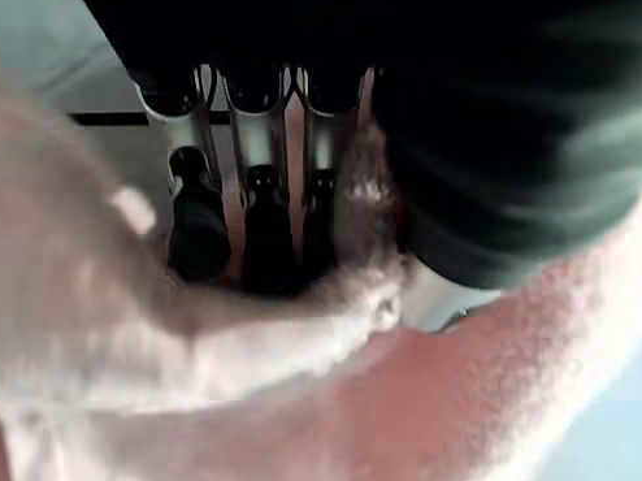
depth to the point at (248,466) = 20.7 cm
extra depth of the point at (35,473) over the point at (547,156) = 11.8 cm
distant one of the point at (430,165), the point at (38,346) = the point at (38,346)
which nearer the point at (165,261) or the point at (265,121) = the point at (265,121)
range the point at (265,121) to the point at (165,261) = 7.1 cm
